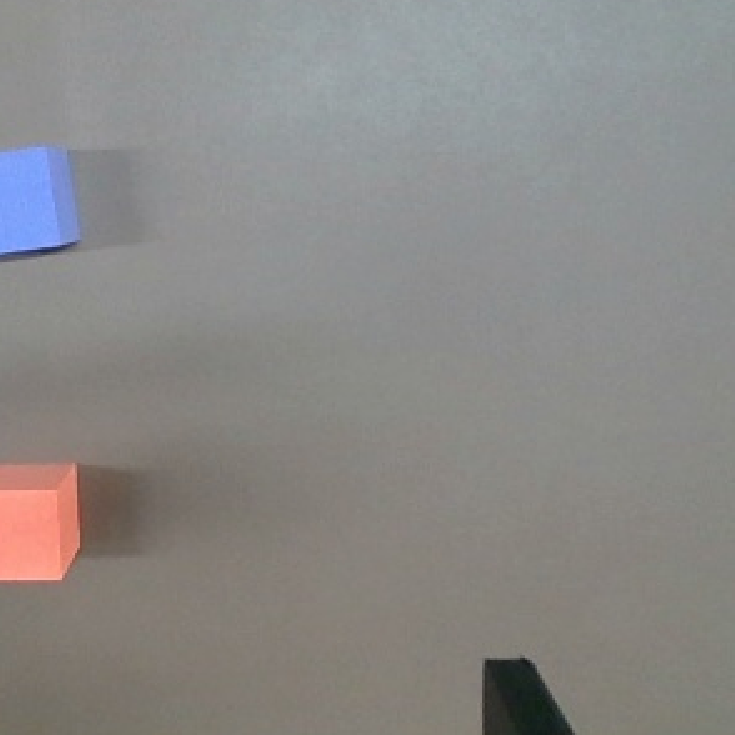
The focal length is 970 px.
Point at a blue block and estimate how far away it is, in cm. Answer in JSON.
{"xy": [16, 196], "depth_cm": 58.3}
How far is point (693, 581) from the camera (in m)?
0.672
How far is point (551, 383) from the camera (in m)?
0.651
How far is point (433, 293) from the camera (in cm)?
64.3
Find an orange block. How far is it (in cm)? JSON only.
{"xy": [21, 508], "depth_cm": 61.1}
